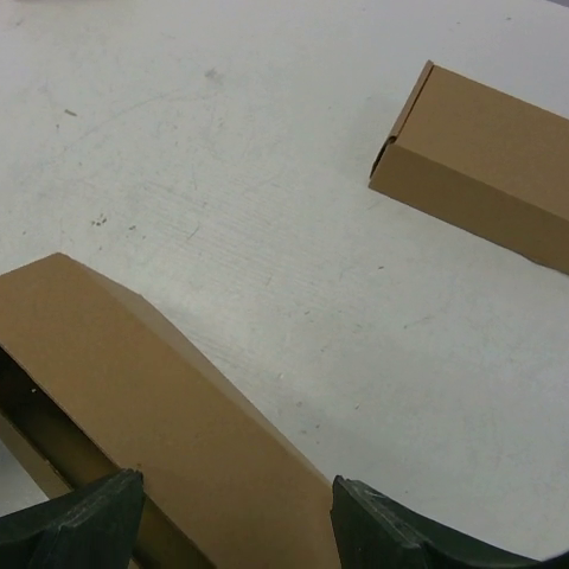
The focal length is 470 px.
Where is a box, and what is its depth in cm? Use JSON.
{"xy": [497, 166], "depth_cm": 32.4}
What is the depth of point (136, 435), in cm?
15.7
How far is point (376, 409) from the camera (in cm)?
30.7
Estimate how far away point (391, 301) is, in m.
0.337
